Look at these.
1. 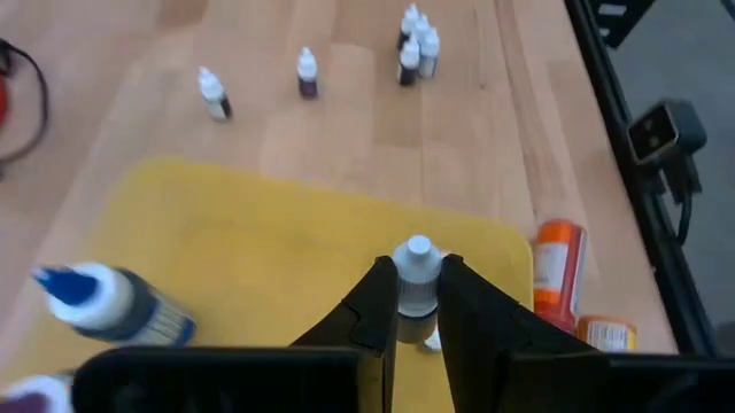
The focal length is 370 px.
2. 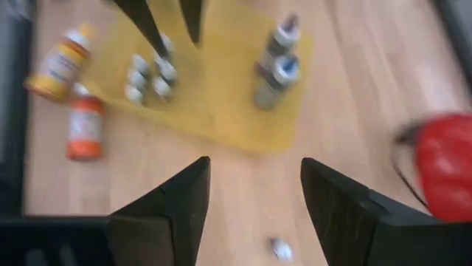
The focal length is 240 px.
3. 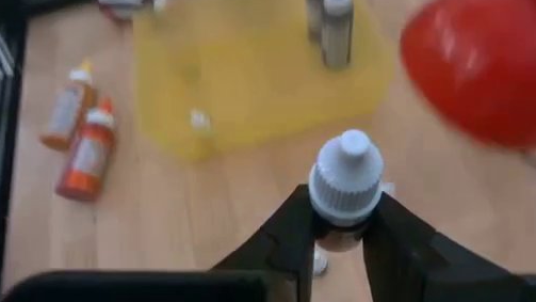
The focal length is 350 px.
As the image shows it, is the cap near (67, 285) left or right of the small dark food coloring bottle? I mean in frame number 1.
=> Left.
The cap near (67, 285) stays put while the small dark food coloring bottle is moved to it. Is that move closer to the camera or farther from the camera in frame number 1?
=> Closer.
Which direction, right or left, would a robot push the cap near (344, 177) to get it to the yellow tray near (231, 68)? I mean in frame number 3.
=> Left.
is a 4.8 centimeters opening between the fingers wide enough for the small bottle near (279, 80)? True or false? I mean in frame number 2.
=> True.
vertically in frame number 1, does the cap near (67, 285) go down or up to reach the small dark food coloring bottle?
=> Up.
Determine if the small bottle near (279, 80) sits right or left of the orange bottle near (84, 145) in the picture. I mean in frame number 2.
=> Right.
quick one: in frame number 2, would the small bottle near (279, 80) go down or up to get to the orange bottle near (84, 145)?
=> Down.
